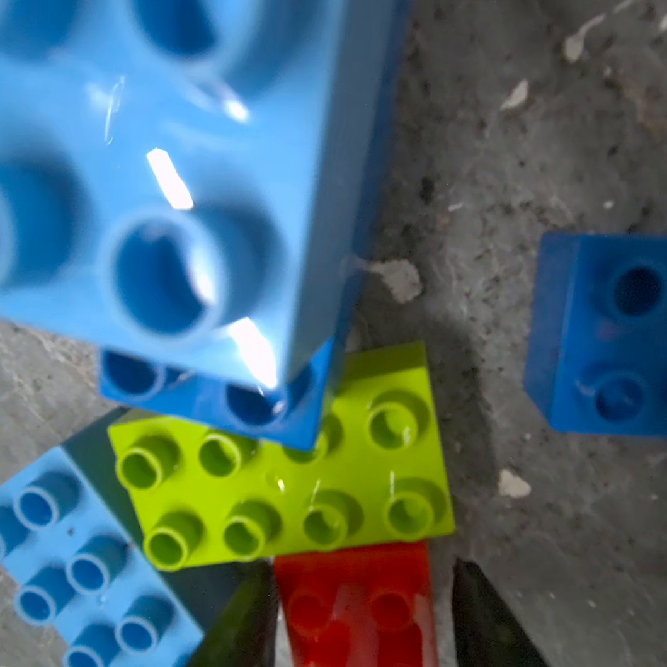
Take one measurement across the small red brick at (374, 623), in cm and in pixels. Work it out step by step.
Real span ≈ 2.9 cm
Edges: (288, 633), (432, 618)
Apparent span = √((432 - 288)² + (633 - 618)²) = 145 px
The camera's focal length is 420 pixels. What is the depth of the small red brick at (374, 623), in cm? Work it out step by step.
Depth = focal length · real span / apparent span = 420 · 2.9 / 145 = 8.4 cm
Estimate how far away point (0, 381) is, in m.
0.10
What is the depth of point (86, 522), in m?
0.09
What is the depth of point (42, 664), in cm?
12.7
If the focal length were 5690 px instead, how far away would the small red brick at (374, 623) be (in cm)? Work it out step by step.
Depth = focal length · real span / apparent span = 5690 · 2.9 / 145 = 113.8 cm
